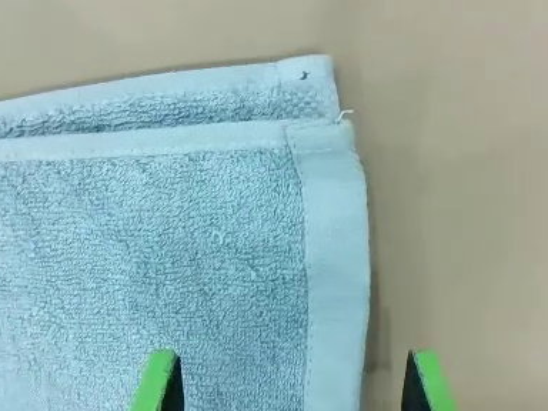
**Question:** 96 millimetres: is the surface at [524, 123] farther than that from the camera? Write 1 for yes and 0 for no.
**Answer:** 1

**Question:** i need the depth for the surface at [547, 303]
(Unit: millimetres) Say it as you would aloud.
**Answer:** One hundred forty-nine millimetres.

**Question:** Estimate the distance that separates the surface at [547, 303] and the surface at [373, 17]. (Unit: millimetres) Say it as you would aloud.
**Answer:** One hundred four millimetres.

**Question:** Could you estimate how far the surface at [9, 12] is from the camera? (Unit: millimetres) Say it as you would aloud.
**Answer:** One hundred fifty-one millimetres.

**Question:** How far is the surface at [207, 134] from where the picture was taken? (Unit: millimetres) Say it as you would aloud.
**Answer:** One hundred fifty millimetres.

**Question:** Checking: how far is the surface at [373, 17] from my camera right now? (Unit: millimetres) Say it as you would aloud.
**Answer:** One hundred thirty-nine millimetres.

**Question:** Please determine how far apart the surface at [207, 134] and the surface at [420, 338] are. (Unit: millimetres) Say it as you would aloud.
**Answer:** Ninety-one millimetres.

